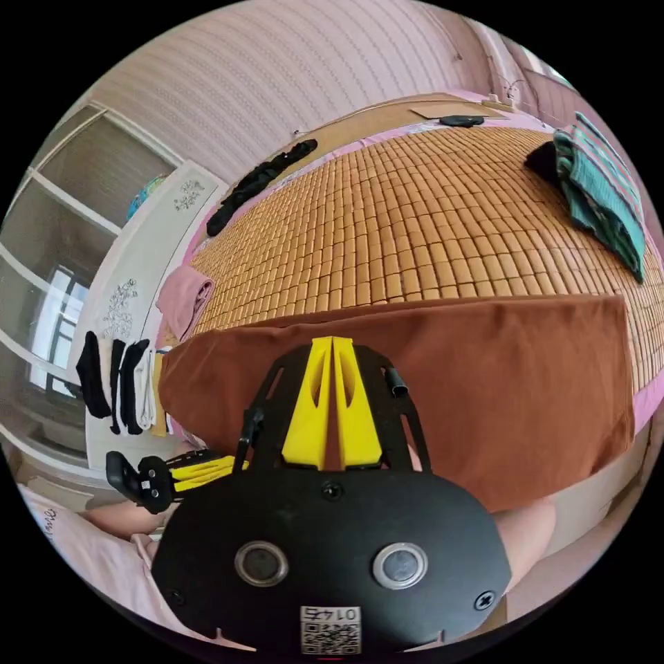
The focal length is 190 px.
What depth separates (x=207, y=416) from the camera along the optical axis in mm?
322

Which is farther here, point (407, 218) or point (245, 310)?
point (245, 310)

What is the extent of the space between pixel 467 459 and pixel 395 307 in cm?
18.7

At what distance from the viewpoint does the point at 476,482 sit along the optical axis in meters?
0.128

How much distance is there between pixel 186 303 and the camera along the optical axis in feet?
1.710

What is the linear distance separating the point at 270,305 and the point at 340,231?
0.652ft

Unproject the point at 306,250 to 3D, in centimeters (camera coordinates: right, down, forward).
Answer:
(-5.4, -18.2, 37.4)

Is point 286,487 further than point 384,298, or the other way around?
point 384,298

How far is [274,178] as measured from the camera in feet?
2.267

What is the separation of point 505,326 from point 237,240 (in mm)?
756

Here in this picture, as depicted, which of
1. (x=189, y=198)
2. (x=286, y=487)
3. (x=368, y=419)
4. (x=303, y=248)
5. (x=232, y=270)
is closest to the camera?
(x=286, y=487)

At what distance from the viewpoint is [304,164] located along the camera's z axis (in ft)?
1.968

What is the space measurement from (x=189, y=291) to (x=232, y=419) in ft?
1.564

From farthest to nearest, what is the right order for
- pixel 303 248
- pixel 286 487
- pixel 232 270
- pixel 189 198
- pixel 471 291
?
pixel 189 198, pixel 232 270, pixel 303 248, pixel 471 291, pixel 286 487

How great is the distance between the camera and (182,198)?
2.977 ft

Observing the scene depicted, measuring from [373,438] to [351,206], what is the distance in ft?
1.403

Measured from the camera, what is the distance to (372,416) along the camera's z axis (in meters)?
0.072

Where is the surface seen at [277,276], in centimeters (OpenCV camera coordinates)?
(-12.0, -13.2, 39.1)

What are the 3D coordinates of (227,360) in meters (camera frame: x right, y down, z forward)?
(-0.202, 0.043, 0.337)

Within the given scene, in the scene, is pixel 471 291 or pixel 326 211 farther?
pixel 326 211

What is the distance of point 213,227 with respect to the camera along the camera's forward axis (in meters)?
0.787

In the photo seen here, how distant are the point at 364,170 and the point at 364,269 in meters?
0.341

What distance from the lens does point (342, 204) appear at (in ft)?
1.222
